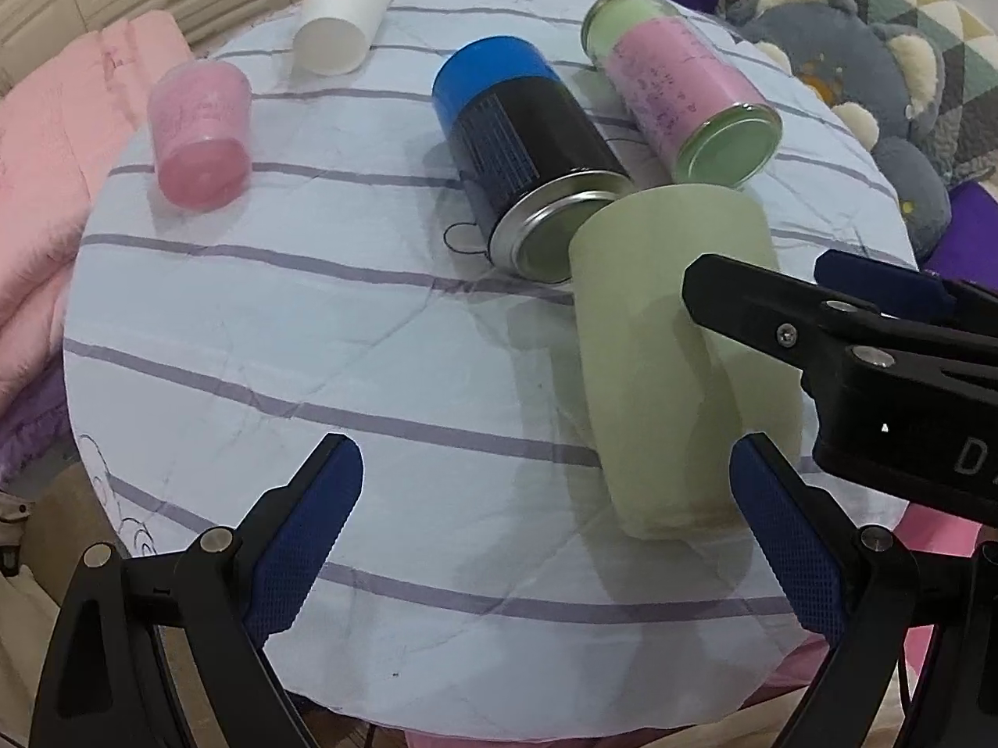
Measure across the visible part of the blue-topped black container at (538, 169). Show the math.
Real size ≈ 5.8 cm
Opposite edges: (467, 194), (587, 116)
Apparent size = √((587 - 467)² + (194 - 116)²) = 143 px
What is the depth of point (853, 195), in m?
0.258
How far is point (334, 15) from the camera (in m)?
0.238
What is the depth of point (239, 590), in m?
0.057
